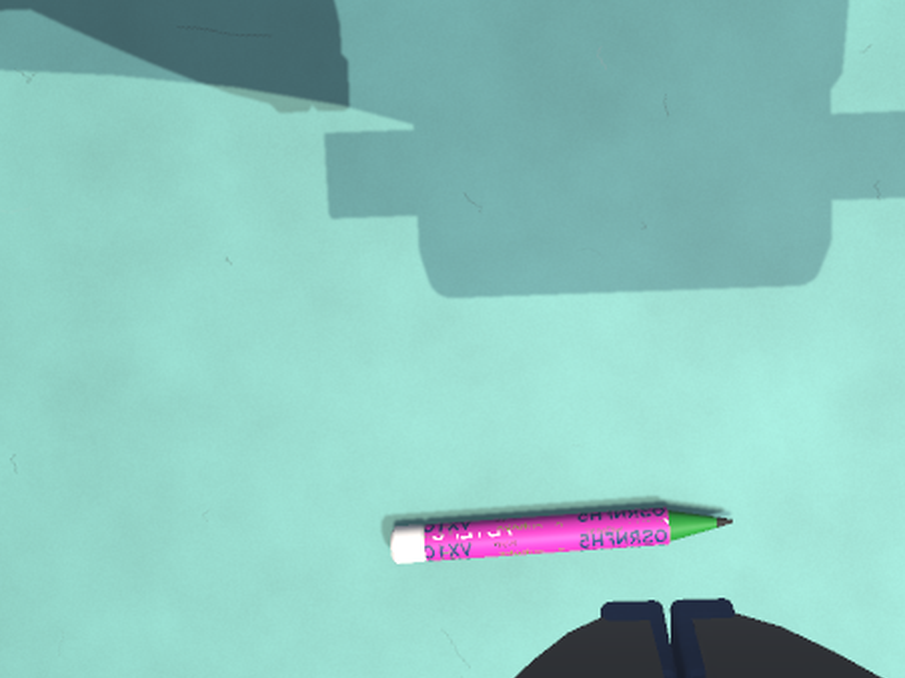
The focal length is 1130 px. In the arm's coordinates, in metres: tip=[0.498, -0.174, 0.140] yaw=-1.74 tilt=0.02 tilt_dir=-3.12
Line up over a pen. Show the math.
Pen: at (547, 535)
Spot straight below the gripper: (612, 366)
Offset right in the image ≈ -0.020 m
Offset up in the image ≈ -0.045 m
Image right, in the arm's axes = (cos(yaw), sin(yaw)) = (cos(-1.74), sin(-1.74)) = (-0.168, -0.986)
Image up, in the arm's axes = (-sin(yaw), cos(yaw)) = (0.986, -0.168)
Move = offset right × image right + offset up × image up = -0.020 × (-0.168, -0.986) + (-0.045) × (0.986, -0.168) = (-0.041, 0.027) m
Goal = tip + move = (0.498, -0.174) + (-0.041, 0.027) = (0.457, -0.147) m
Distance to move = √((-0.041)² + 0.027²) = 0.049 m
Lined up to begin with (within 0.02 m)? 0.049 ≥ 0.02, so no
